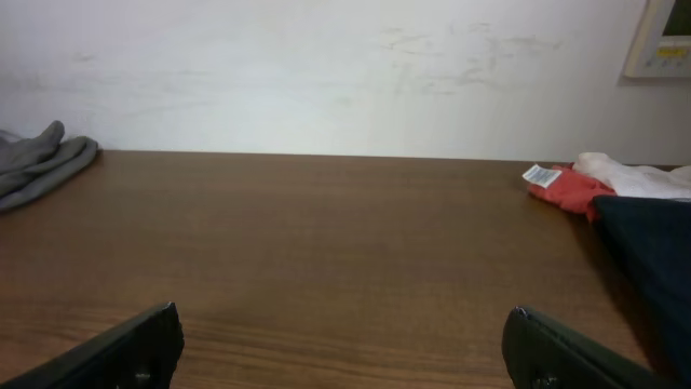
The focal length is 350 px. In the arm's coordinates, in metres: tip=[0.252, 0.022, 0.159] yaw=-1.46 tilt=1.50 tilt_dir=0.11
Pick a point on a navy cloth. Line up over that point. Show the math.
Navy cloth: pixel (644, 225)
Going straight down, the gripper lands: below the image
Error right in the image ≈ 0.308 m
Error up in the image ≈ 0.232 m
Image right, in the arm's axes = (cos(yaw), sin(yaw)) = (cos(-1.46), sin(-1.46)) = (0.111, -0.994)
Image up, in the arm's axes = (-sin(yaw), cos(yaw)) = (0.994, 0.111)
Move = error right * image right + error up * image up = 0.308 * (0.111, -0.994) + 0.232 * (0.994, 0.111) = (0.265, -0.280) m
Target = tip + move = (0.252, 0.022) + (0.265, -0.280) = (0.517, -0.258) m
Distance to move = sqrt(0.265^2 + (-0.280)^2) = 0.386 m
Lined up before moving (within 0.02 m)? 0.386 >= 0.02, so no
